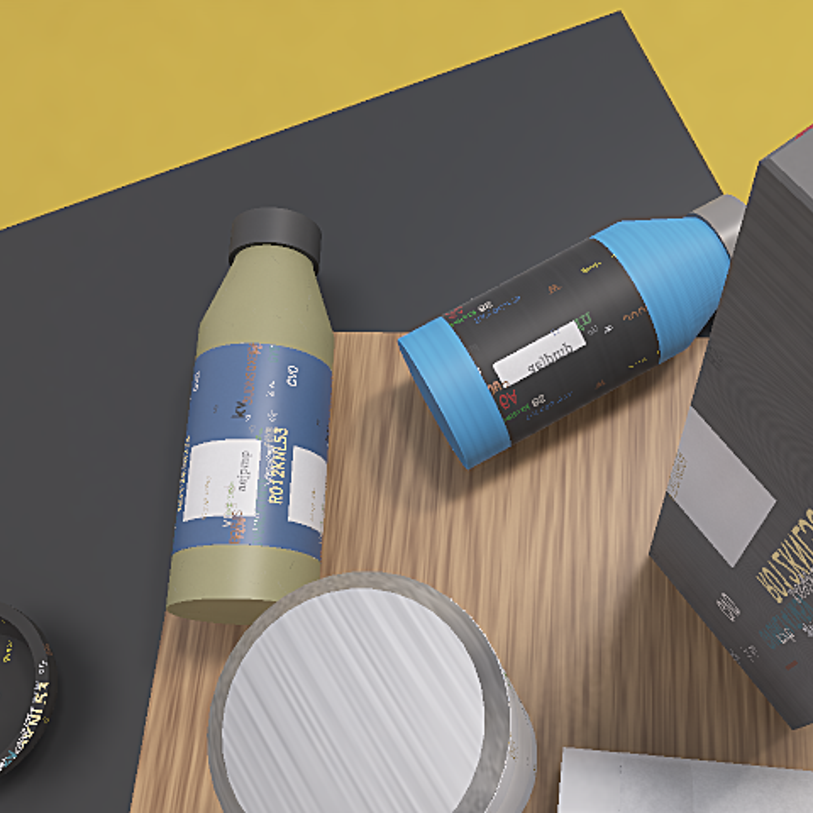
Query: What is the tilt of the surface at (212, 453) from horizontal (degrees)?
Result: 18
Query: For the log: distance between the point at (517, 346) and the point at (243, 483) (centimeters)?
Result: 8.8
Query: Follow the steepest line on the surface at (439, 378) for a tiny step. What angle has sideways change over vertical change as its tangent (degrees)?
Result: 82
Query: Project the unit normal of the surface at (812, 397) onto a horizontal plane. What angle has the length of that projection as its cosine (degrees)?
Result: 0
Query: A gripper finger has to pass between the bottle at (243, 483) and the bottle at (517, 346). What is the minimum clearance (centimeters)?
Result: 2.2
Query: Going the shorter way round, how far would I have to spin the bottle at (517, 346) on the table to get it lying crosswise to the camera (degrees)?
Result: 27
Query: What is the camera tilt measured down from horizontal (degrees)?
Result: 66
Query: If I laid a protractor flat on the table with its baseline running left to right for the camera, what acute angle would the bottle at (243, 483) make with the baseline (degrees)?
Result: 88
